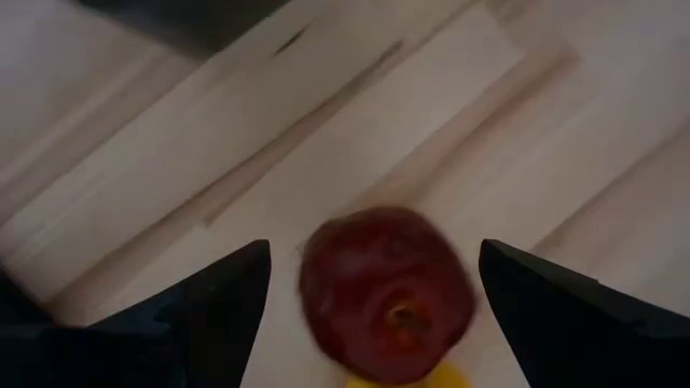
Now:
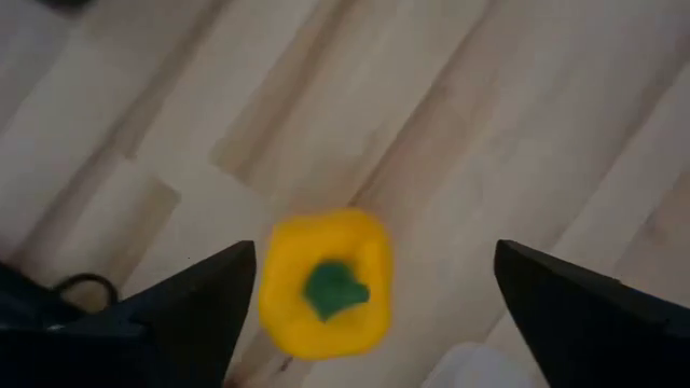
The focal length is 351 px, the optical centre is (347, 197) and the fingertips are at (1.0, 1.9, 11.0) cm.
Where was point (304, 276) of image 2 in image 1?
out of view
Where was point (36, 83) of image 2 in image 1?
[135, 119]
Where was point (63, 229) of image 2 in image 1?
[113, 283]
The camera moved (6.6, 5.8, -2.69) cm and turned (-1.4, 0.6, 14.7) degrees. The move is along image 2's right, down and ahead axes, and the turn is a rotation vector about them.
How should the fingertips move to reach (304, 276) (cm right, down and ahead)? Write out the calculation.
Same point in image 1: out of view, so can't triangulate
Depth ~ 16.6 cm
Right of the camera = (x - centre x) * depth / focal length = (304 - 347) * 16.6 / 351 = -2.0 cm
Down from the camera = (y - centre y) * depth / focal length = (276 - 197) * 16.6 / 351 = 3.7 cm
Offset = (right, down, depth) - fingertips = (-2.0, 3.7, 16.6) - (1.0, 1.9, 11.0) = (-3.0, 1.8, 5.6) cm
If I closed now, would that point be between the fingertips? no
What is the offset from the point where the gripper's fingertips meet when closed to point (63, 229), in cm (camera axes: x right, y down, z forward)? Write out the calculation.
Same point in image 1: (113, 283)
Lens distortion: small
Without the rotation = (113, 283) rotated by (1.4, -0.6, -14.7) degrees = (138, 331)
Parallax in y = 331 - 229 = 102 px
Pixels from centre = 331 - 197 = 134 px
Depth = (focal length * move down - pixels from centre * move ahead) / parallax = (351 * 5.8 - 134 * (-2.69)) / 102 = (2035.8 - (-360.46)) / 102 = 2396.26 / 102 = 23.5 cm
Right of the camera ~ -19.4 cm
Down from the camera ~ 2.2 cm
Offset = (right, down, depth) - fingertips = (-19.4, 2.2, 23.5) - (1.0, 1.9, 11.0) = (-20.4, 0.3, 12.5) cm
If I closed now, would that point be between the fingertips? no
